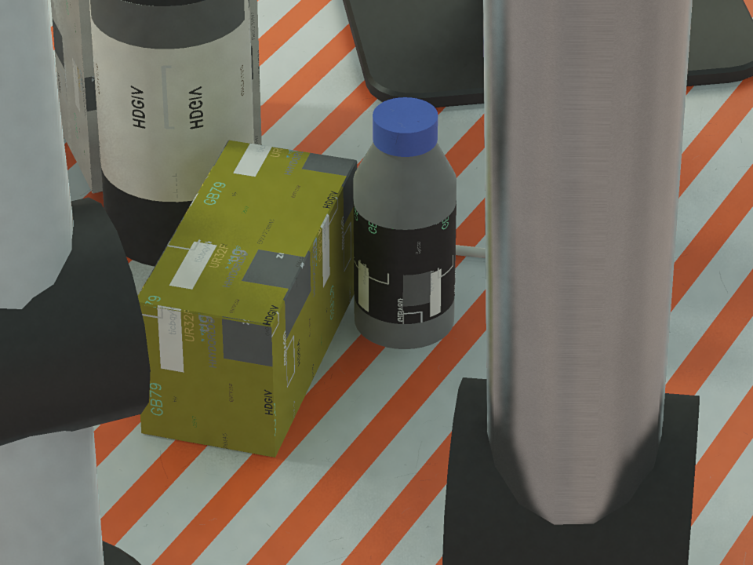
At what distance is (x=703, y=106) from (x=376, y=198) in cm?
28.3

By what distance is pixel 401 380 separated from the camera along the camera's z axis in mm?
1369

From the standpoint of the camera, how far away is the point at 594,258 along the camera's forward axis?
2.928 ft

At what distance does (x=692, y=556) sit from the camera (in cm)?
126.9

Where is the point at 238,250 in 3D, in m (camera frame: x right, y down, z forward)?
(-0.062, -0.014, 1.324)

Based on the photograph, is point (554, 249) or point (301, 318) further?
point (301, 318)

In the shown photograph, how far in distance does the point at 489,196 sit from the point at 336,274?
1.568 ft

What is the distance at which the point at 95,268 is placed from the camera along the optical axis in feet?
3.539

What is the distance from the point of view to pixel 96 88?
1.413 metres

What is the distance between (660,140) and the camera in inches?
34.03

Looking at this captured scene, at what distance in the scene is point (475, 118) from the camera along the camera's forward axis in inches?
61.03

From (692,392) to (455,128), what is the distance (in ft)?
0.814

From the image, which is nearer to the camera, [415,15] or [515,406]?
[515,406]

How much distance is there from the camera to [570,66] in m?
0.827

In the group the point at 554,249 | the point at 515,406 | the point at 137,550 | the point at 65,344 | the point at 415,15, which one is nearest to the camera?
the point at 554,249

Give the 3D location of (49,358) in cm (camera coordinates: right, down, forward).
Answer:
(-12.0, 2.8, 107.1)

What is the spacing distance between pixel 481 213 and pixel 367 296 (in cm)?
12.2
